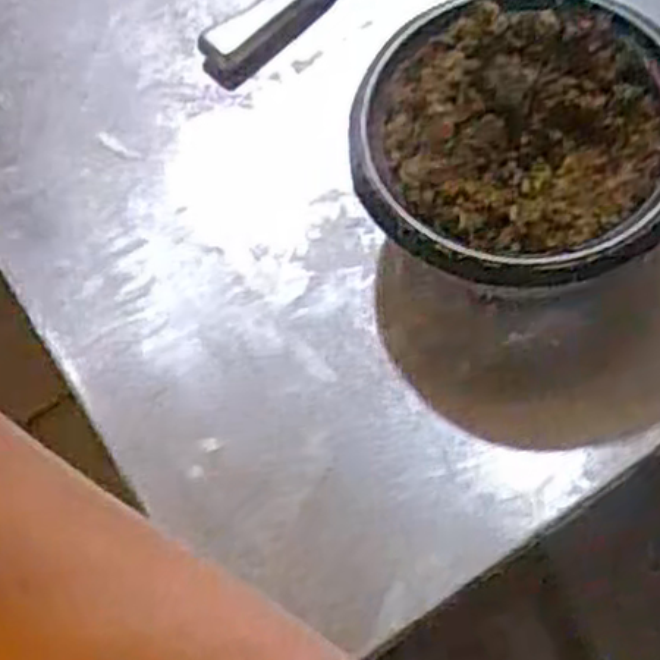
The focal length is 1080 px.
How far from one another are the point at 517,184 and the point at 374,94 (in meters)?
0.092

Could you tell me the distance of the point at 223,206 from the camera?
26.87 inches

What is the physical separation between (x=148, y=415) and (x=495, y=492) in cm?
20.6

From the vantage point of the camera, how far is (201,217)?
683mm

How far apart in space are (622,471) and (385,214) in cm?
19.3

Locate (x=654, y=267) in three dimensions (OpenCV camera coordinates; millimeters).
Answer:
(185, -35, 599)

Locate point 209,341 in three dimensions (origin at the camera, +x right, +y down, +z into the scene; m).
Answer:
(-0.071, 0.007, 0.649)

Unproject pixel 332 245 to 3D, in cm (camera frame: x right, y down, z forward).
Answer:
(0.2, -5.1, 66.0)

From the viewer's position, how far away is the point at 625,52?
605 millimetres

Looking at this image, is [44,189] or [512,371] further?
[44,189]

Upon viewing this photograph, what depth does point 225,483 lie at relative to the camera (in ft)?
2.014

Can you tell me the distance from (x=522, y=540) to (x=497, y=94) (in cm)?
24.7

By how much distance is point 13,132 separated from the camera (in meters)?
0.749

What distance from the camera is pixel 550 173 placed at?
590 millimetres

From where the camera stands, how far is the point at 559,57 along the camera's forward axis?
608mm

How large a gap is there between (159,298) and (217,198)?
0.074m

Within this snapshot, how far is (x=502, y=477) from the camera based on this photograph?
586 millimetres

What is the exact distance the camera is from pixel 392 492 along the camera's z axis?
592 mm

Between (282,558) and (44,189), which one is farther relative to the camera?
(44,189)

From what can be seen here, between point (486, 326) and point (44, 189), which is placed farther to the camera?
point (44, 189)

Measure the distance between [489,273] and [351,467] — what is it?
0.134 meters
